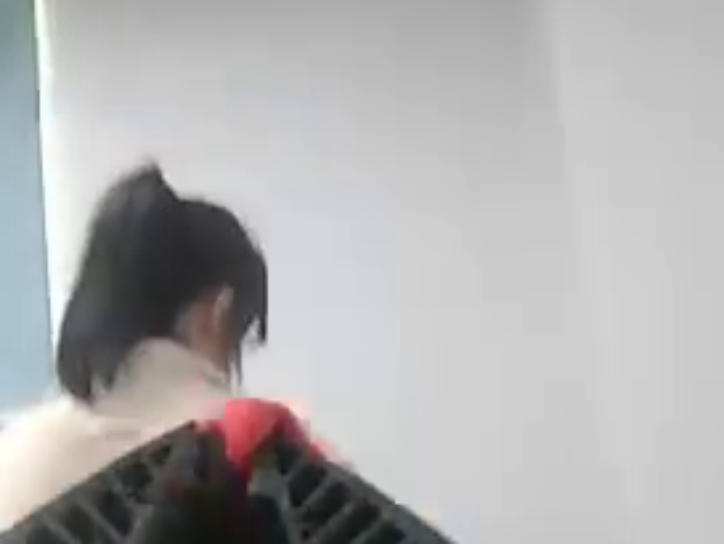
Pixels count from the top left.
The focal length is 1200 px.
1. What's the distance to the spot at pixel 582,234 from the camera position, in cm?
around 198cm
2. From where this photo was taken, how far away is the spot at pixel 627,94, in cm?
around 199cm
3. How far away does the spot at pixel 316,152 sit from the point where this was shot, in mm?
around 2327mm
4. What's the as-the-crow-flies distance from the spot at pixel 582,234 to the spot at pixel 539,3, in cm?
around 54cm
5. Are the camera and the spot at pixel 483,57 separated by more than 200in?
no
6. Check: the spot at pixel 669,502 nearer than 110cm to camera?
no
